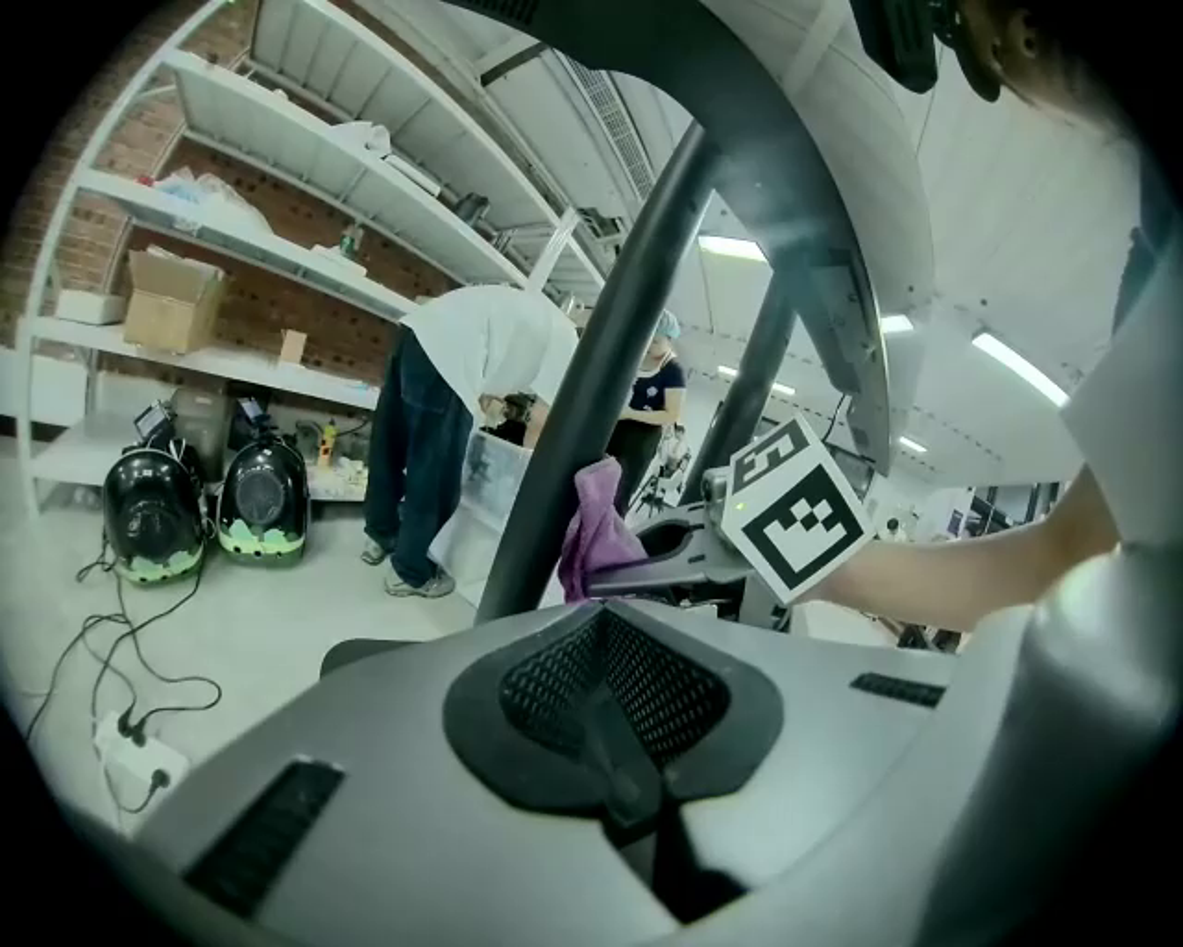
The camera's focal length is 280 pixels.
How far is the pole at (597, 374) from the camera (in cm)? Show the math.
Physical size ≈ 4.3 cm
Edge pixels: (571, 364), (628, 387)
Size in the image = sqrt((628 - 571)^2 + (387 - 364)^2) = 61 px
Depth = focal length * physical size / size in the image = 280 * 4.3 / 61 = 19.7 cm
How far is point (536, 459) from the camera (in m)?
0.200
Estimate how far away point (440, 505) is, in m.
0.842
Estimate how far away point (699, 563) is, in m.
0.158
